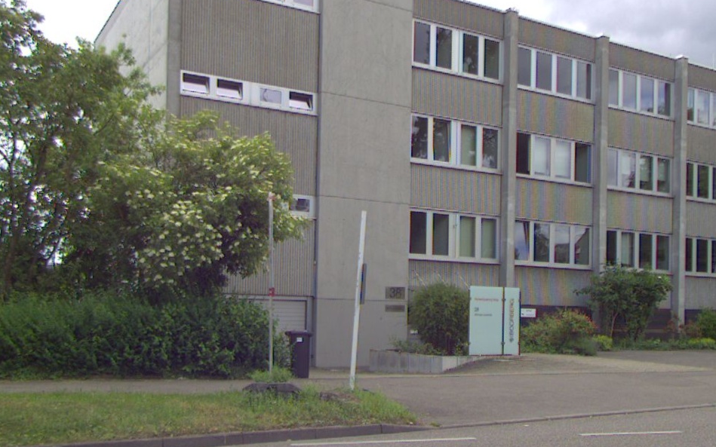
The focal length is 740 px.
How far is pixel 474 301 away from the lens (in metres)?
20.1

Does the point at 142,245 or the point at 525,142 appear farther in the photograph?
the point at 525,142

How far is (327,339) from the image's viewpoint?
78.4ft

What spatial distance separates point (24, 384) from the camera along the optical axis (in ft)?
32.3

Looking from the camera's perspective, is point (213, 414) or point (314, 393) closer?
point (213, 414)

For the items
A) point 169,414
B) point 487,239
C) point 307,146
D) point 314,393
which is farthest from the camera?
point 487,239

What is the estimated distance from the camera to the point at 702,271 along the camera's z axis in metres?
34.5

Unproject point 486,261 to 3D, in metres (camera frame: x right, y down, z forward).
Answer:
(4.73, 1.39, 27.95)

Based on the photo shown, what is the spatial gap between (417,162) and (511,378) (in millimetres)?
13328

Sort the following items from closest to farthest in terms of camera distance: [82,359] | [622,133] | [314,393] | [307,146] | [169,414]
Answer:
[169,414] < [314,393] < [82,359] < [307,146] < [622,133]

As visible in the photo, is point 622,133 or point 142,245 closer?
point 142,245

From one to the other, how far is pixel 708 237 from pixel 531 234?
33.2ft

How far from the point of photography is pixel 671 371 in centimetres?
1589

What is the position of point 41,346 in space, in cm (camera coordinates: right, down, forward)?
(-569, 211, 1290)

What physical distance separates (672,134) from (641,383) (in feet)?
72.4

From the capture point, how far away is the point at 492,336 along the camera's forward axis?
66.7 feet

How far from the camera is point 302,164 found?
24.2 meters

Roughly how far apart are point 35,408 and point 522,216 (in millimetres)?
27093

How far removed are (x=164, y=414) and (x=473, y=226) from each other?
20.2 metres

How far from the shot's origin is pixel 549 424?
9.83 metres

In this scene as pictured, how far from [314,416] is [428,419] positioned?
1.71 m

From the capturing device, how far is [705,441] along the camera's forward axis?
8582 mm

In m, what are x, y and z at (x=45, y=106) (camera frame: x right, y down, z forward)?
(-6.17, -2.22, 14.58)
